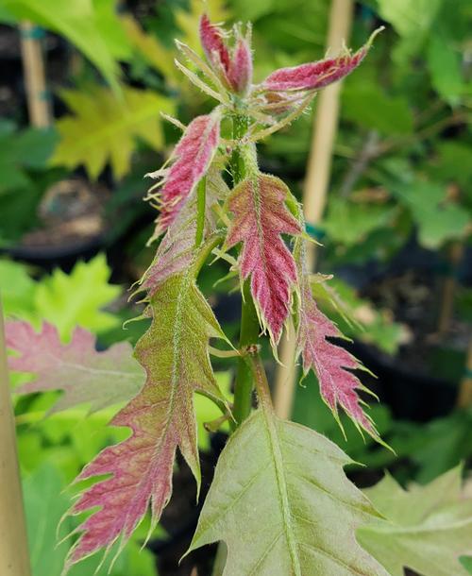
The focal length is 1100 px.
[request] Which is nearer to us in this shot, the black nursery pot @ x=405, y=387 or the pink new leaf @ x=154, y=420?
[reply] the pink new leaf
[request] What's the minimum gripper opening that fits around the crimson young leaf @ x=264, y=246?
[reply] ~2.1cm
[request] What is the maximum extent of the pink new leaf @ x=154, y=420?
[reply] ~9.0cm
